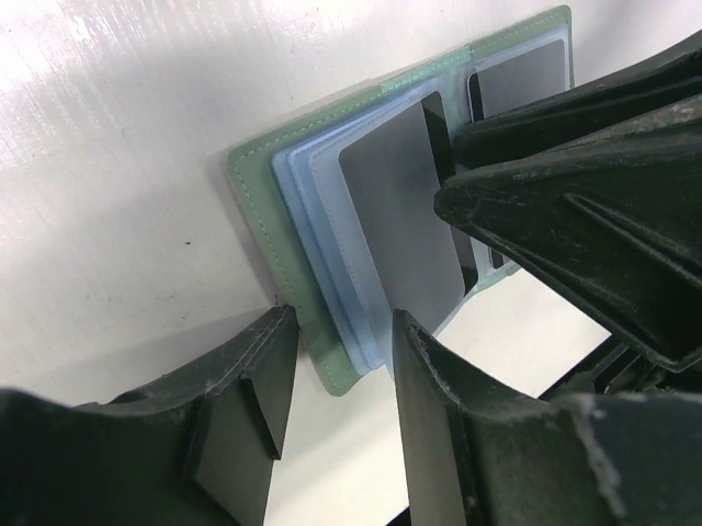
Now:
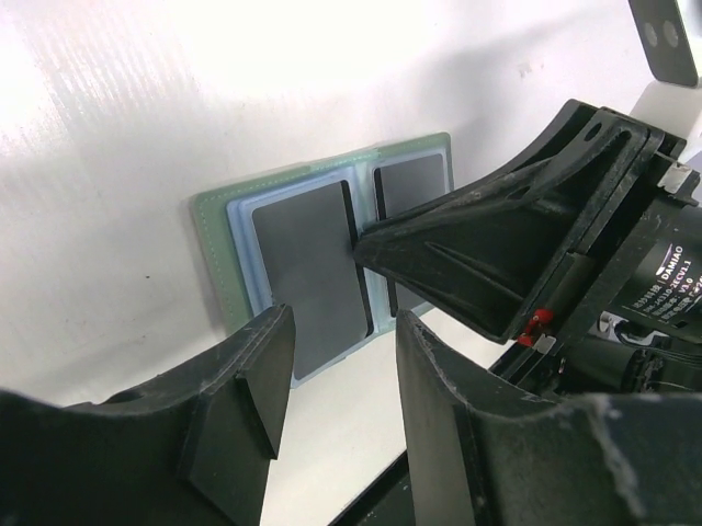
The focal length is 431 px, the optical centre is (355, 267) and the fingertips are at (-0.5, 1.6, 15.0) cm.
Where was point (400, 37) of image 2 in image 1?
out of view
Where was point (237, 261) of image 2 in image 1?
[294, 232]
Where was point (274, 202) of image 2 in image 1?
[336, 146]
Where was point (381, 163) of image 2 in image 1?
[478, 67]
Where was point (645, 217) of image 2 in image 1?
out of view
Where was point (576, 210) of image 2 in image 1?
out of view
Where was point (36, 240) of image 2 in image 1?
[44, 193]
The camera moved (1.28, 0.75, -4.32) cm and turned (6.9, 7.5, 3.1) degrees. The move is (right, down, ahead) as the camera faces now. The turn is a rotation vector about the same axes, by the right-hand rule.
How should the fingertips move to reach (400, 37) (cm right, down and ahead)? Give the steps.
Same point in image 1: out of view, so can't triangulate
Depth ≈ 22.4 cm
Right of the camera ≈ 2.4 cm
Down from the camera ≈ -12.1 cm
From the fingertips = (right, down, depth) − fingertips = (2.4, -12.1, 22.4) − (-0.5, 1.6, 15.0) = (2.9, -13.7, 7.4) cm
Between the fingers? no
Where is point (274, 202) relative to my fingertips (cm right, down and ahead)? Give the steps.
Same point in image 1: (336, 146)
Lens distortion: small
With the camera's turn undone = (336, 146) rotated by (-6.9, -7.5, -3.1) degrees = (275, 202)
Shift in x = 275 − 274 = 1 px, too small to triangulate
Depth ≈ 18.9 cm
Right of the camera = (x − centre x) × depth ÷ focal length = (274 − 355) × 18.9 ÷ 431 = -3.6 cm
Down from the camera = (y − centre y) × depth ÷ focal length = (202 − 267) × 18.9 ÷ 431 = -2.9 cm
From the fingertips = (right, down, depth) − fingertips = (-3.6, -2.9, 18.9) − (-0.5, 1.6, 15.0) = (-3.1, -4.5, 3.9) cm
Between the fingers? no
